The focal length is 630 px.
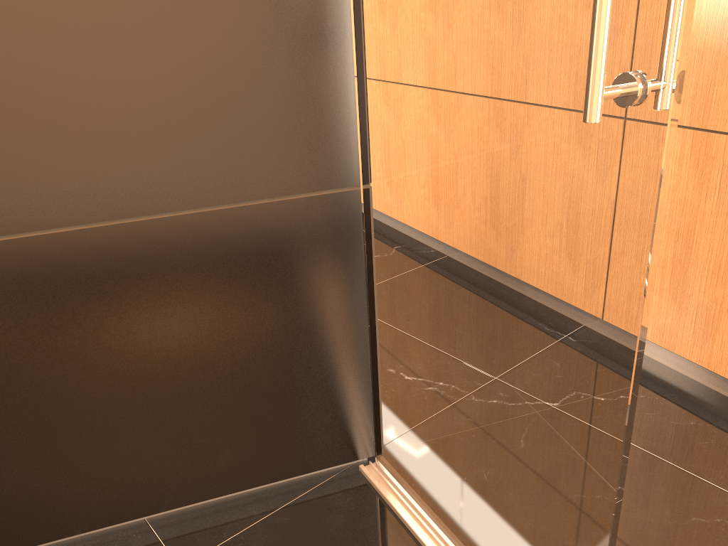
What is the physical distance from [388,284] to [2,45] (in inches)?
39.5

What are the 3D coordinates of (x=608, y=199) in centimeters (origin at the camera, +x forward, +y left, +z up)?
(94, -37, 11)

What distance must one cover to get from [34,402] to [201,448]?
1.49 feet

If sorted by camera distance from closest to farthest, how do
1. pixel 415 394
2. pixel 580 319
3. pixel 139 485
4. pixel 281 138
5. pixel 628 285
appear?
pixel 628 285 → pixel 580 319 → pixel 281 138 → pixel 415 394 → pixel 139 485

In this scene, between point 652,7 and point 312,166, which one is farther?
point 312,166

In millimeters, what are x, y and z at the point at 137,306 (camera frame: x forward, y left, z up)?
(1573, 565, -84)

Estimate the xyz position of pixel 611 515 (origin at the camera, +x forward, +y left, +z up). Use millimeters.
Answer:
(1101, -433, -423)

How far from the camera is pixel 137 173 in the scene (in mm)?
1457

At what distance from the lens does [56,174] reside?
140 cm

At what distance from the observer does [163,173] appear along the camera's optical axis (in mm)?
1476

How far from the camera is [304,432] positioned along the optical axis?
1878mm

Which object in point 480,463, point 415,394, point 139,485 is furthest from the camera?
point 139,485

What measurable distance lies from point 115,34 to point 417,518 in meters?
1.46

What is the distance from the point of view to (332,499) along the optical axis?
1907 millimetres

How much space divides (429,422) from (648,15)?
1094 mm

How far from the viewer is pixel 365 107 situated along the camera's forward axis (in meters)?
1.52

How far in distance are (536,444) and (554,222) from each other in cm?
46

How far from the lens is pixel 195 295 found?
1610mm

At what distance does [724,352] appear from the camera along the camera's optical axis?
2184 millimetres

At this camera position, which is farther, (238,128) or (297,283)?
(297,283)

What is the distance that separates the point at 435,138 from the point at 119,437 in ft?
3.75

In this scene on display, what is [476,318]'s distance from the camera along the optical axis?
1320 millimetres
